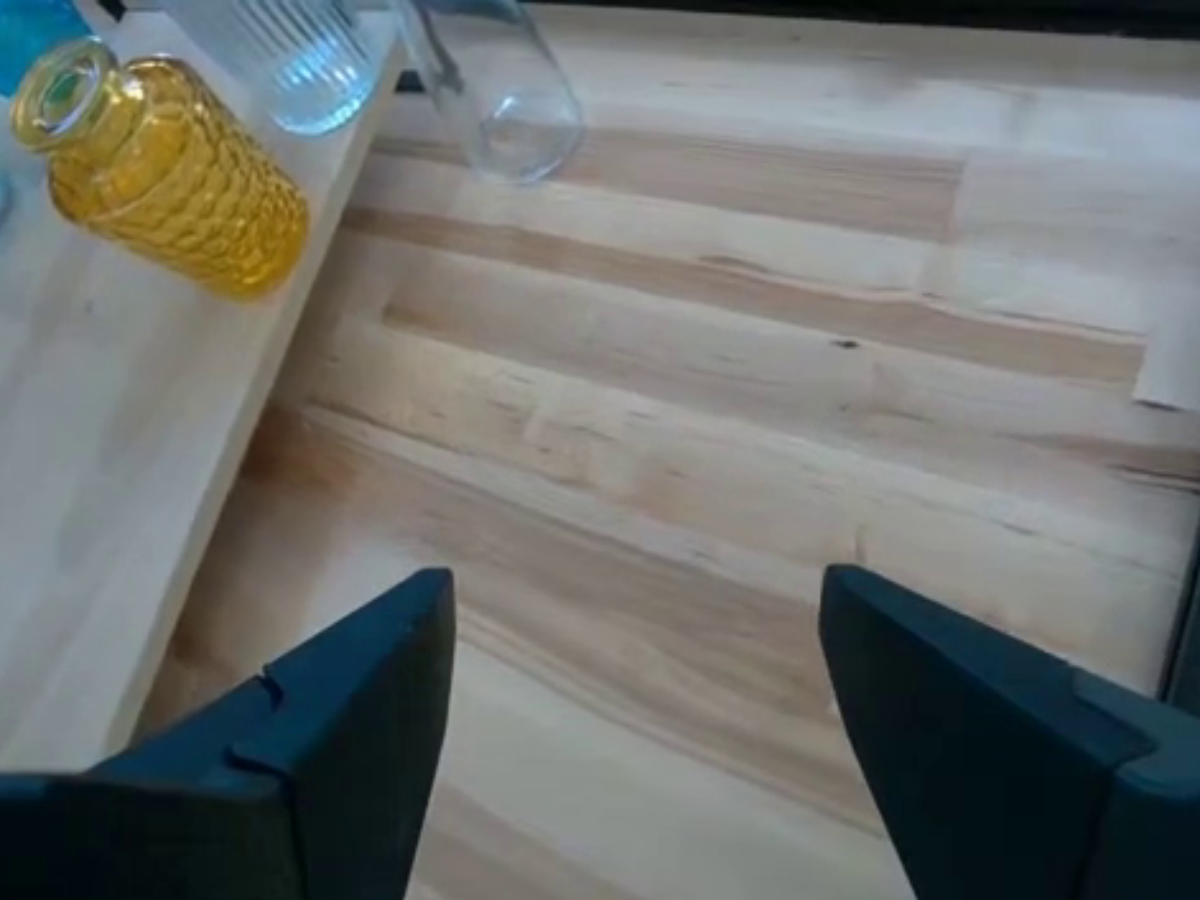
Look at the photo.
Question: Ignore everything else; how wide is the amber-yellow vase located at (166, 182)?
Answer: About 6.8 centimetres

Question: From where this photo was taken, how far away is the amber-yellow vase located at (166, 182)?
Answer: About 29.5 centimetres

